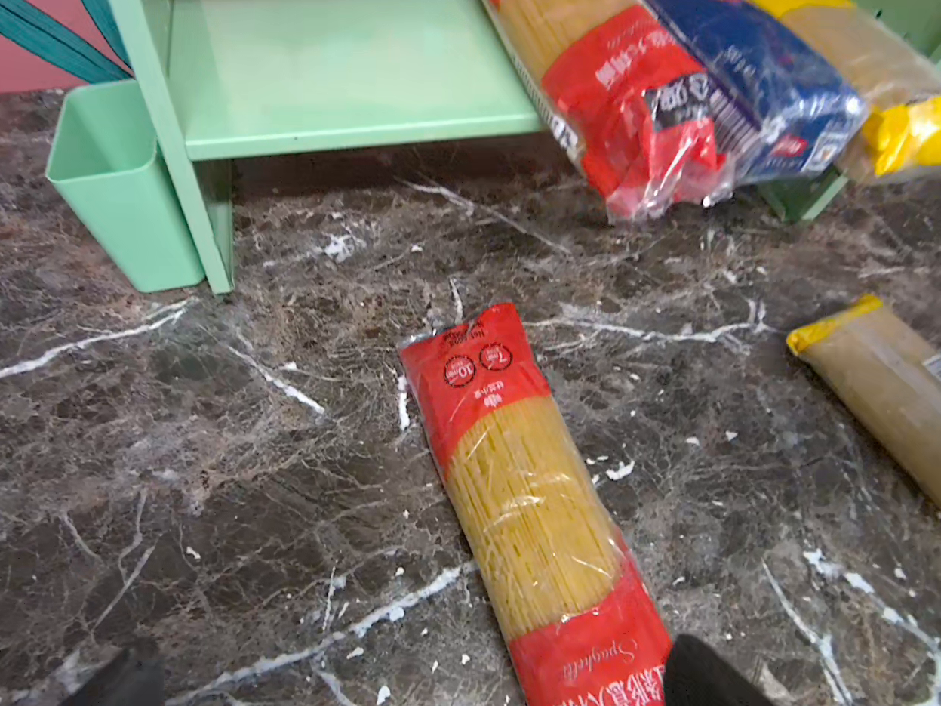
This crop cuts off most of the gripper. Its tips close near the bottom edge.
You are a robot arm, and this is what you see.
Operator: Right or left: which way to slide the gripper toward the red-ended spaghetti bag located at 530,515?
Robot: right
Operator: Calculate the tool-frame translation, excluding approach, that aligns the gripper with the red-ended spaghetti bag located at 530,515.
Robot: right 0.068 m; down 0.101 m
